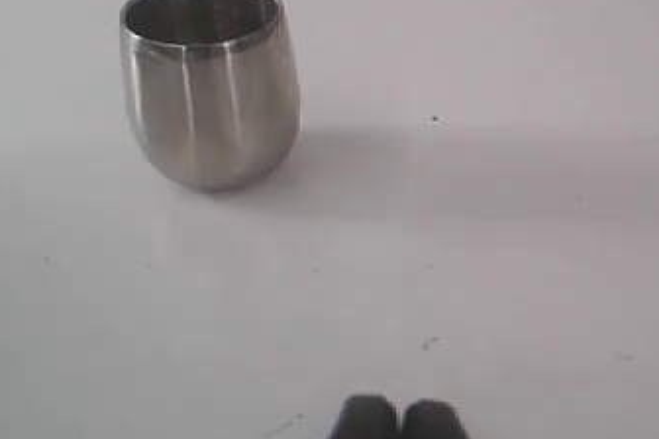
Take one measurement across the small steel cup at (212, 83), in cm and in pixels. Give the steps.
True span: about 7.0 cm
Opposite edges: (128, 93), (294, 75)
Apparent span = sqrt((294 - 128)^2 + (93 - 75)^2) = 167 px
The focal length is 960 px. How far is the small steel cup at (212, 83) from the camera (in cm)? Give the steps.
Distance = focal length * true span / apparent span = 960 * 7.0 / 167 = 40.2 cm
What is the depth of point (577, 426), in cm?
32.6
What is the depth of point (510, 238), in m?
0.407
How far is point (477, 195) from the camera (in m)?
0.433
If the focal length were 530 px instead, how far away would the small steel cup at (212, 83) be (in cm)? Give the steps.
Distance = focal length * true span / apparent span = 530 * 7.0 / 167 = 22.2 cm
